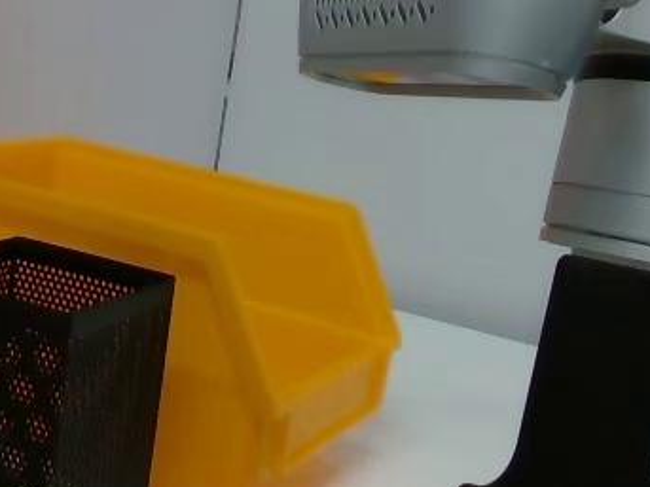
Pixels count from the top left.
Q1. distance camera the point at (234, 213)
(Unit: millimeters) Roughly is fine.
A1. about 589 millimeters

Q2. Tell me: the point at (118, 12) or the point at (173, 275), which is nearer the camera?
A2. the point at (173, 275)

Q3. Depth reading at the point at (122, 270), in millimeters? Roughly is fine.
A3. about 429 millimeters

Q4. Out of the point at (90, 192) and the point at (595, 317), which is closer in?
A4. the point at (595, 317)

Q5. what is distance of the point at (359, 266) to the camera
(Unit: millimeters) Roughly is fine.
A5. about 569 millimeters

Q6. Estimate how far the point at (118, 12) lies from the point at (234, 213) in the physical scene. (Unit: millimeters) Roughly is fine.
A6. about 228 millimeters

